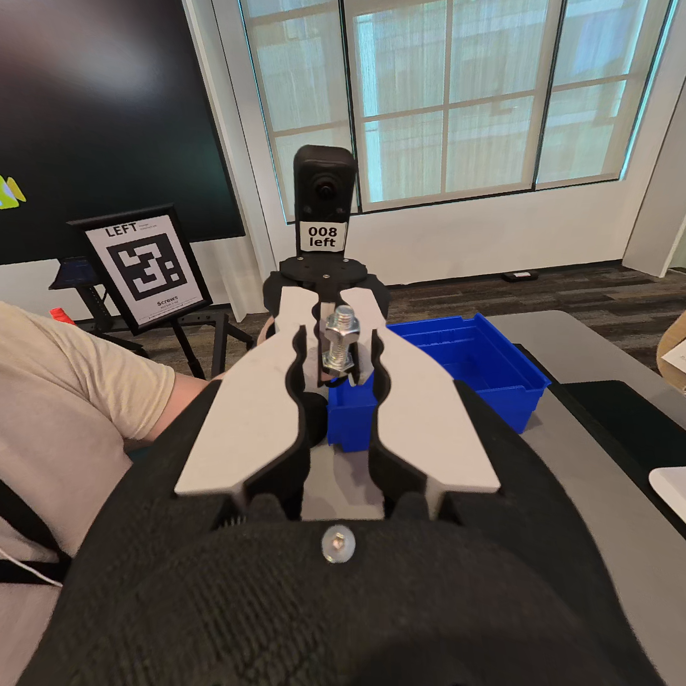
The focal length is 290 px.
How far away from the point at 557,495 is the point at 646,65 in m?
3.694

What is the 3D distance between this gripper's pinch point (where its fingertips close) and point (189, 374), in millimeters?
2239

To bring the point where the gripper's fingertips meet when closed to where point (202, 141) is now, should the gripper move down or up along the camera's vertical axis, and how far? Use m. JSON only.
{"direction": "up", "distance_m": 0.816}

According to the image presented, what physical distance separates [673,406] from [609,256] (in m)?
3.256

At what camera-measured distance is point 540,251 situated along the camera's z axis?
2.767 m

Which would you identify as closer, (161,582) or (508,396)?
(161,582)

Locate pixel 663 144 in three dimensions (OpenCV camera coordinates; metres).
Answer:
(2.572, -1.596, 2.311)

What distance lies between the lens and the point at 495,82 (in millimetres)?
2228

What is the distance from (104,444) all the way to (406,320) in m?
2.192

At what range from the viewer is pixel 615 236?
2.671m

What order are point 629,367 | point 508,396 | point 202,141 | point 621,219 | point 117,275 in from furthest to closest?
point 621,219
point 202,141
point 117,275
point 629,367
point 508,396

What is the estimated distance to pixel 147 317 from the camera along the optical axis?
2.774 ft

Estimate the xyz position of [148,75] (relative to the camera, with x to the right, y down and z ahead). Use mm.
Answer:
(-727, -998, 1075)

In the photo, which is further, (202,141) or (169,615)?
(202,141)

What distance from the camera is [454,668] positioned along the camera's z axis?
0.038 m

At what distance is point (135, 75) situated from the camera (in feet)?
3.532

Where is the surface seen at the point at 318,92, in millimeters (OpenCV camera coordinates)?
(-193, -2004, 2302)

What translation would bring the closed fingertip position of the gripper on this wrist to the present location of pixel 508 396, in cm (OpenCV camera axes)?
(21.3, 7.4, 22.2)

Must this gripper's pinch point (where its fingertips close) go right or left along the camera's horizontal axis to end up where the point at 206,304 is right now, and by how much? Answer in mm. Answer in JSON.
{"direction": "left", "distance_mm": 455}

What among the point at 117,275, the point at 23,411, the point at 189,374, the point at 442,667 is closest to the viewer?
the point at 442,667

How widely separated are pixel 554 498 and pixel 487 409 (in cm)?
2.6

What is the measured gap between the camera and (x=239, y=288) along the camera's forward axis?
9.135 feet

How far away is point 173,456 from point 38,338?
38.3cm

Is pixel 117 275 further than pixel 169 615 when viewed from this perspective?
Yes

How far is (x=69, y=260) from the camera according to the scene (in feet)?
4.809

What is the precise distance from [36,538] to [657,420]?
2.430ft

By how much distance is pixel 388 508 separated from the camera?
35.0cm
